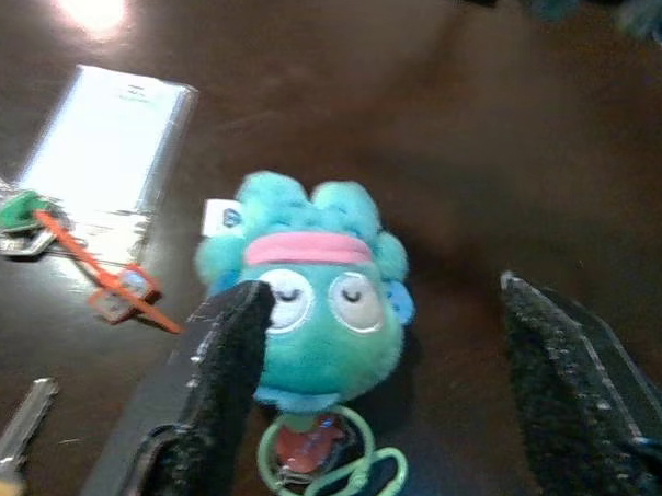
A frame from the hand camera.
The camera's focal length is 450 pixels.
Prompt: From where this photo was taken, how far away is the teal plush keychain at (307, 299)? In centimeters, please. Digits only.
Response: 15.0

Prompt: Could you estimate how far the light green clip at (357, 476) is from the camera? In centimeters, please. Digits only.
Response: 16.3

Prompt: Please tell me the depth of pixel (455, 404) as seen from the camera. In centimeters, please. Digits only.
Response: 18.1

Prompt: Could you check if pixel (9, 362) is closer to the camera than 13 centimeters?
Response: no

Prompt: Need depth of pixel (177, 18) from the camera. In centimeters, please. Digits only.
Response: 29.2

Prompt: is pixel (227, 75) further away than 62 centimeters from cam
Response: no

